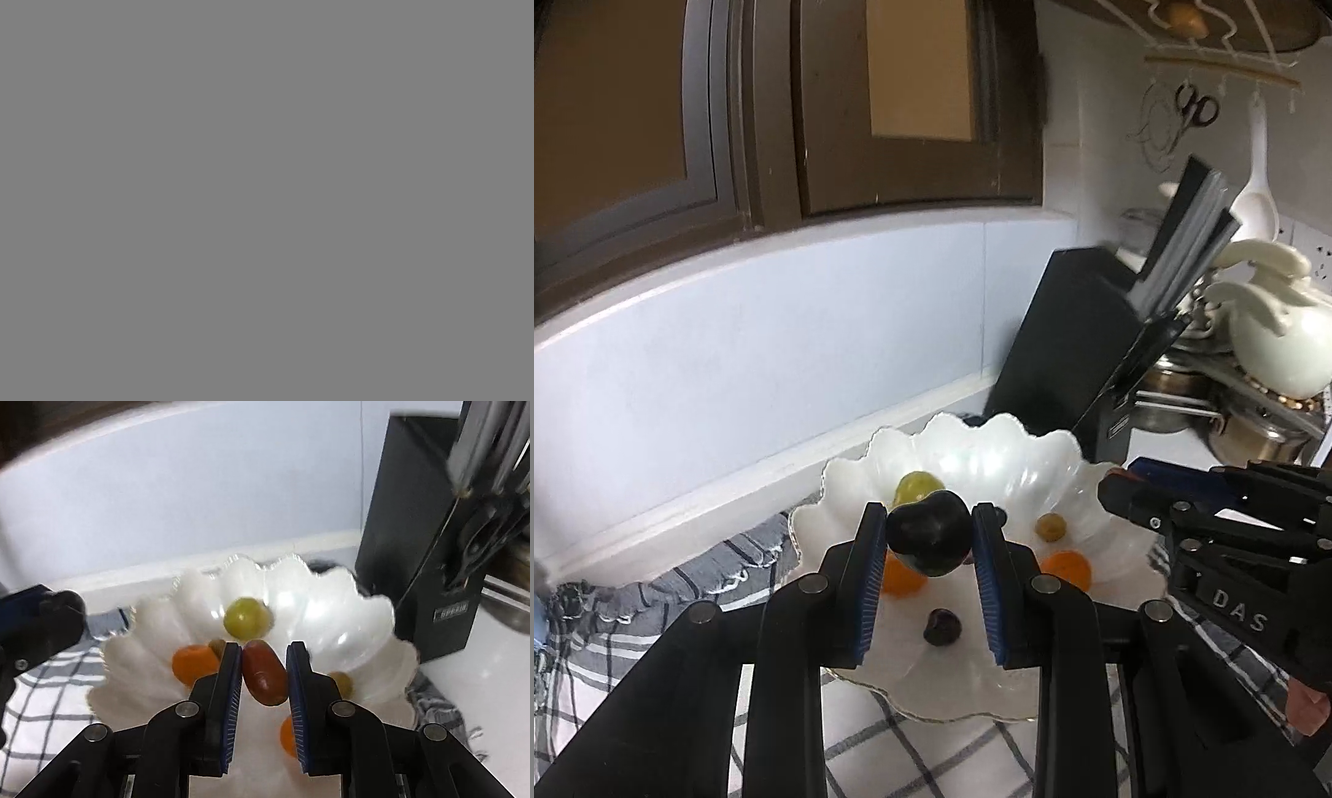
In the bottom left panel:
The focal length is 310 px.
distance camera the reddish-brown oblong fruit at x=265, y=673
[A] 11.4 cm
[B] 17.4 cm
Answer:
A
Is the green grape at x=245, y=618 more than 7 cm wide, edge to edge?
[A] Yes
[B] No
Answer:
B
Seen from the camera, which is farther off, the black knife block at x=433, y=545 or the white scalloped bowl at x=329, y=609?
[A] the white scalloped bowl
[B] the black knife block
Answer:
A
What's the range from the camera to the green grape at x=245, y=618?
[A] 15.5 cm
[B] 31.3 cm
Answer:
B
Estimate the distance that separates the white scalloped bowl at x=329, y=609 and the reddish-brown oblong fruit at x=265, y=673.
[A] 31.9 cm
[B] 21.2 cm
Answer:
B
